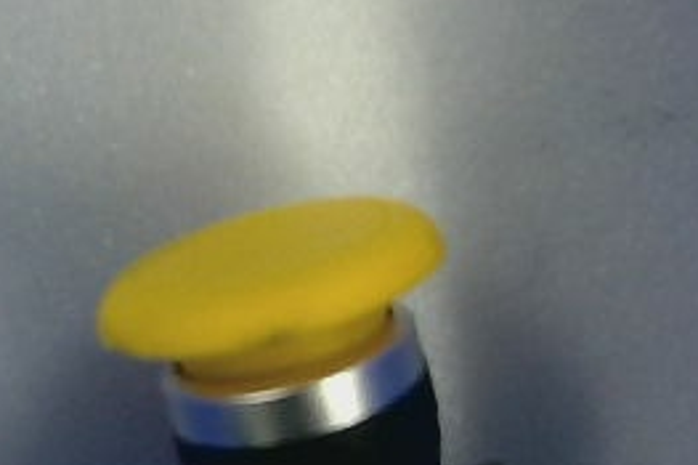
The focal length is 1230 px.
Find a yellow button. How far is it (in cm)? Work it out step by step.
Pixel: (261, 296)
Endpoints: (99, 333), (441, 257)
Apparent size = √((441 − 99)² + (333 − 257)²) = 350 px
True size ≈ 4.2 cm
Distance from the camera = focal length × true size ÷ apparent size = 1230 × 4.2 ÷ 350 = 14.8 cm
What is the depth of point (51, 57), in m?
0.160
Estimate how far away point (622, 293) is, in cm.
16.6
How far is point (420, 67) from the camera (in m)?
0.162
